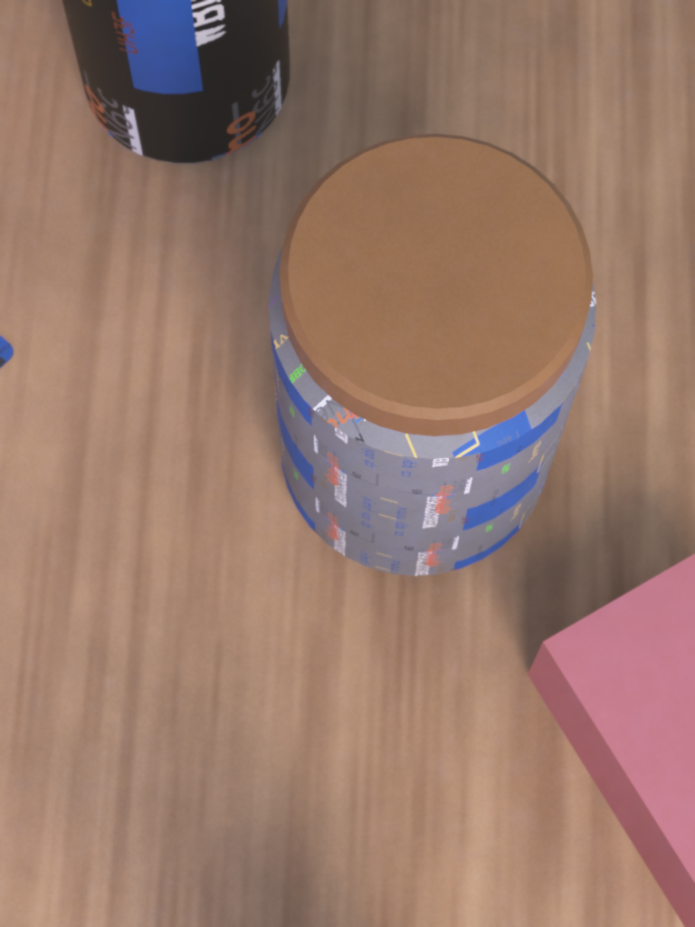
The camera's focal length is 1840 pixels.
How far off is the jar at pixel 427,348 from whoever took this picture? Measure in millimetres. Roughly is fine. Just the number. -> 422
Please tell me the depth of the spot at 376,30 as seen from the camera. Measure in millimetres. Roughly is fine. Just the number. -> 599
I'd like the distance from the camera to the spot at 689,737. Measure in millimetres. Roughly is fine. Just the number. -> 483
